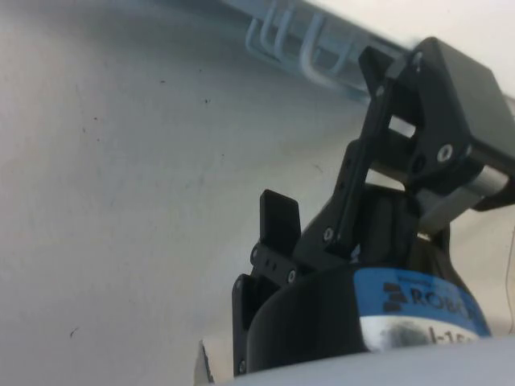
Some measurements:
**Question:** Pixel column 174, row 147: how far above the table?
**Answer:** ~0.0 in

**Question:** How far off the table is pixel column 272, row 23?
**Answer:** ~4.7 in

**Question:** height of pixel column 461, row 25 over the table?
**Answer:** ~13.3 in

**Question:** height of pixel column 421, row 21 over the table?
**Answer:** ~13.3 in

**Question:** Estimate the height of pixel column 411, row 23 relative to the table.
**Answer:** ~13.3 in

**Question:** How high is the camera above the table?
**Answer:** ~20.1 in

